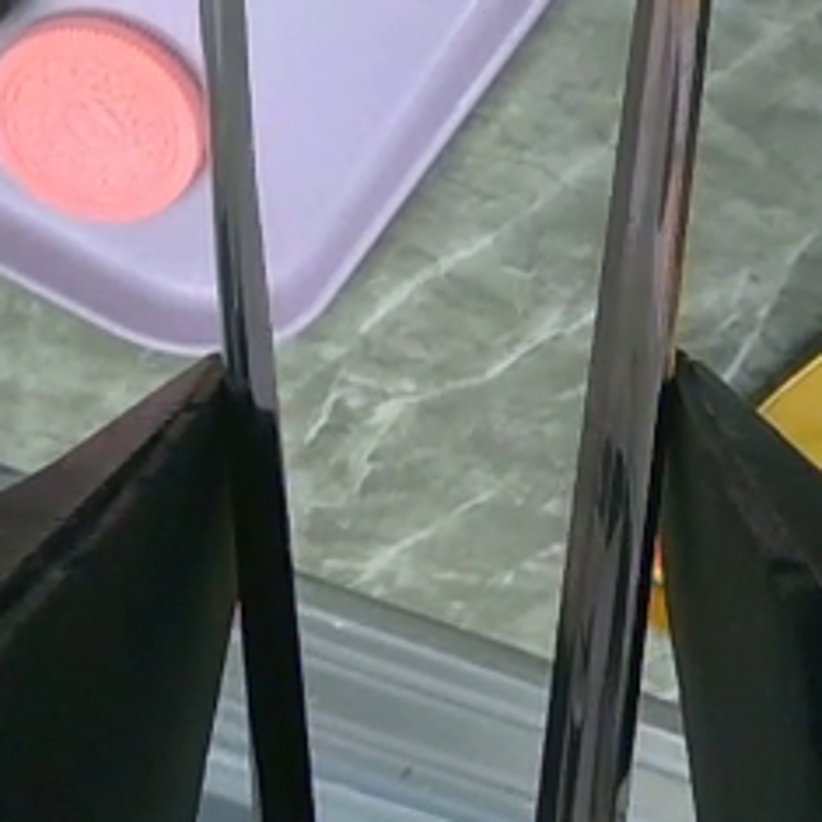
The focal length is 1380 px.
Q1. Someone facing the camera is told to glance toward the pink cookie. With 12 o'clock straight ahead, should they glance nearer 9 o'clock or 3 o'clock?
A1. 3 o'clock

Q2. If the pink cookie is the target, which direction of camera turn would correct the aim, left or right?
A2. Left

